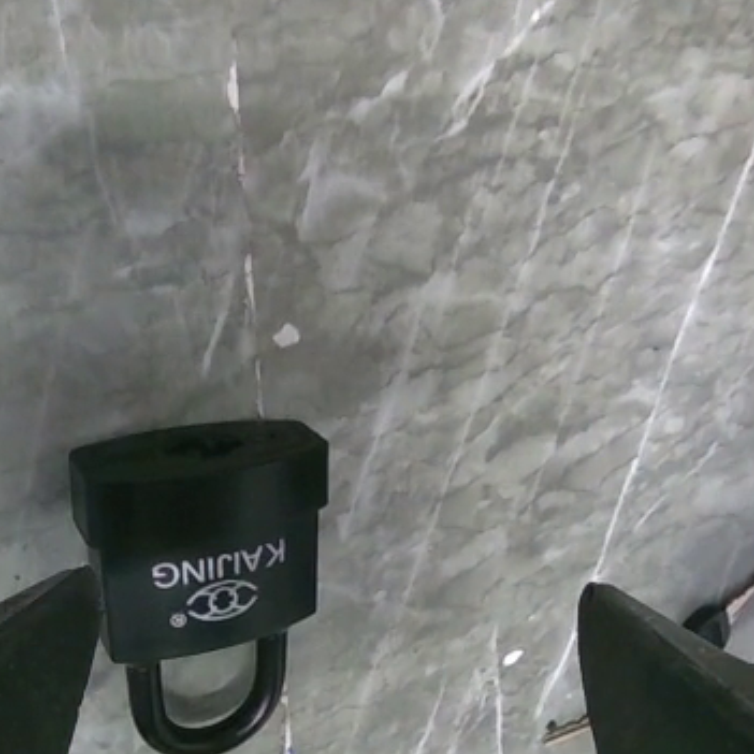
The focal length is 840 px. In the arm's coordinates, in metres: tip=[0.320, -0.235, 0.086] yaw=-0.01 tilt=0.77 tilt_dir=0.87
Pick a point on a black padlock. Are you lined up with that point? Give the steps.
Black padlock: at (194, 518)
Going straight down, the gripper lands at: (236, 519)
Error right in the image ≈ -0.010 m
Error up in the image ≈ 0.002 m
Image right, in the arm's axes = (cos(yaw), sin(yaw)) = (cos(-0.01), sin(-0.01)) = (1.000, -0.010)
Image up, in the arm's axes = (-sin(yaw), cos(yaw)) = (0.010, 1.000)
Move = error right * image right + error up * image up = -0.010 * (1.000, -0.010) + 0.002 * (0.010, 1.000) = (-0.010, 0.002) m
New position = tip + move = (0.320, -0.235) + (-0.010, 0.002) = (0.310, -0.233) m
Distance to move = sqrt((-0.010)^2 + 0.002^2) = 0.010 m
Lined up (within 0.02 m)? 0.010 < 0.02, so yes
